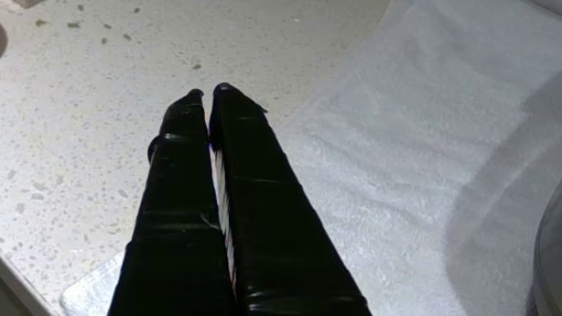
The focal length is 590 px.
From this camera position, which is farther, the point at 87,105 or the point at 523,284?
the point at 87,105

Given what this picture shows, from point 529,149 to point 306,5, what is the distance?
0.24m

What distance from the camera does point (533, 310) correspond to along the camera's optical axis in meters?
0.37

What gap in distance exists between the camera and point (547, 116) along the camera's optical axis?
1.612ft

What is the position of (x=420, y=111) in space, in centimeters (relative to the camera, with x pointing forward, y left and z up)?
(48.2, -10.2, 3.6)

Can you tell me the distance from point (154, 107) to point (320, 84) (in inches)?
5.35

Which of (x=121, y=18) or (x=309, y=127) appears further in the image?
(x=121, y=18)

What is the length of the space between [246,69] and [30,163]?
196mm

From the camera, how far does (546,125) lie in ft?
1.59

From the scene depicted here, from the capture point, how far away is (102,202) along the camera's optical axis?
389mm

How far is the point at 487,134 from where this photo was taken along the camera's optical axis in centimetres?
47.0

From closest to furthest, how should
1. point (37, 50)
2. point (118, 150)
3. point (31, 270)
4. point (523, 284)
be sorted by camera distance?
point (31, 270) → point (523, 284) → point (118, 150) → point (37, 50)

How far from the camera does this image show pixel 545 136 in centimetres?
47.6

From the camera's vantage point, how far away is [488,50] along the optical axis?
0.54 metres

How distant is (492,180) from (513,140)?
4.7cm

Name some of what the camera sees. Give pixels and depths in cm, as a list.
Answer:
- white towel (404, 105): 48.5 cm

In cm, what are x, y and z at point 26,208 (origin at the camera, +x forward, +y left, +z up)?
(37.8, 17.0, -3.4)

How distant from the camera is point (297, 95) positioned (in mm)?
488
